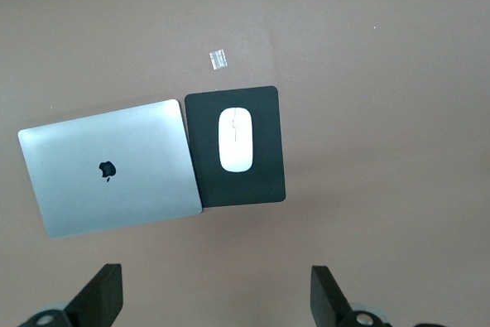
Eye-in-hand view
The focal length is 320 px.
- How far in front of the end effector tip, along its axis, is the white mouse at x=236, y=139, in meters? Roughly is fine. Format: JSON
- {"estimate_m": 0.40}
